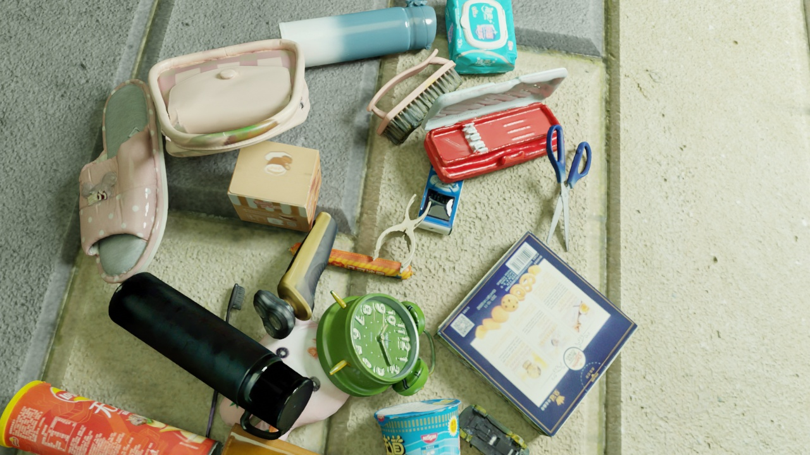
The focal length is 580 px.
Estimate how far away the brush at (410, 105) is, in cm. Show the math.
Opposite edges: (450, 60), (377, 134)
Physical span parallel to the image plane ≈ 14.3 cm
Span in pixels = √((450 - 377)² + (134 - 60)²) = 104 px
Distance = focal length · physical span / span in pixels = 580 · 14.3 / 104 = 79.8 cm
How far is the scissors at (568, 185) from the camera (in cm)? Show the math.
Opposite edges: (550, 126), (550, 240)
Physical span parallel to the image plane ≈ 15.3 cm
Span in pixels = 240 - 126 = 114 px
Distance = focal length · physical span / span in pixels = 580 · 15.3 / 114 = 77.8 cm
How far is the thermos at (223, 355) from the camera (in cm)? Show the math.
Opposite edges: (117, 289), (297, 419)
Physical span parallel to the image plane ≈ 24.4 cm
Span in pixels = √((297 - 117)² + (419 - 289)²) = 222 px
Distance = focal length · physical span / span in pixels = 580 · 24.4 / 222 = 63.7 cm
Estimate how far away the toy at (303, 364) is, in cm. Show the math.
Opposite edges: (220, 414), (321, 364)
Physical span parallel to the image plane ≈ 13.0 cm
Span in pixels = √((321 - 220)² + (414 - 364)²) = 113 px
Distance = focal length · physical span / span in pixels = 580 · 13.0 / 113 = 66.7 cm
